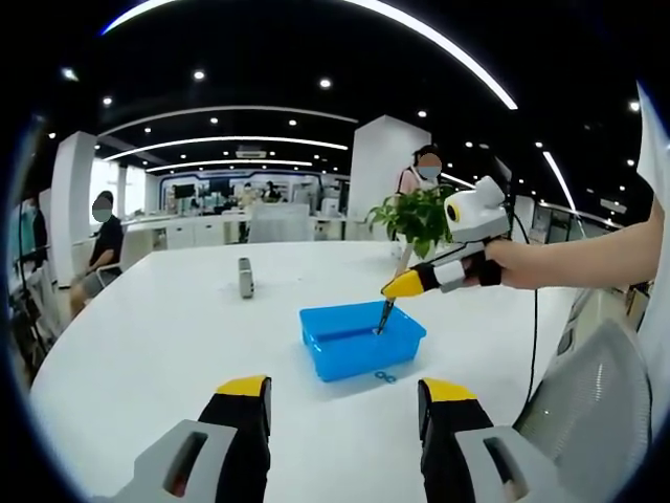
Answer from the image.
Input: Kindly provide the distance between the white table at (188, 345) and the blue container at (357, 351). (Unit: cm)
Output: 28.0
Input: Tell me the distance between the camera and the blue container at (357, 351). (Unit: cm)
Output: 26.8
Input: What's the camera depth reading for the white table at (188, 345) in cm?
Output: 28.7
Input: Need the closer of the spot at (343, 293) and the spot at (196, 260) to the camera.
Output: spot at (343, 293)
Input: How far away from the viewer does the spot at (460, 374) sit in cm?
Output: 28.4
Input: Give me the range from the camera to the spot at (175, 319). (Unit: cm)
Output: 34.6
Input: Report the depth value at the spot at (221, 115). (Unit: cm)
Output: 289.0
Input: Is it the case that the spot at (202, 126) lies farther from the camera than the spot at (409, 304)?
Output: Yes.
